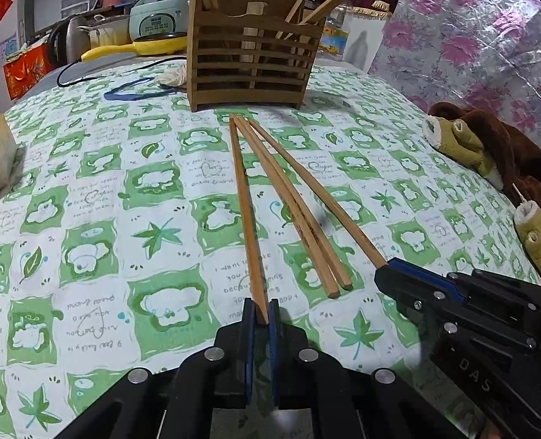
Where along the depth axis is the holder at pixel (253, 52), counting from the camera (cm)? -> 22.6
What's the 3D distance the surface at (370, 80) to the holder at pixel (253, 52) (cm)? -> 46.7
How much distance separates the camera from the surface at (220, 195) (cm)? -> 17.1
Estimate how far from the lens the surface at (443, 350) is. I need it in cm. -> 7.8
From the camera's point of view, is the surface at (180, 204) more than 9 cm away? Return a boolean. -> true
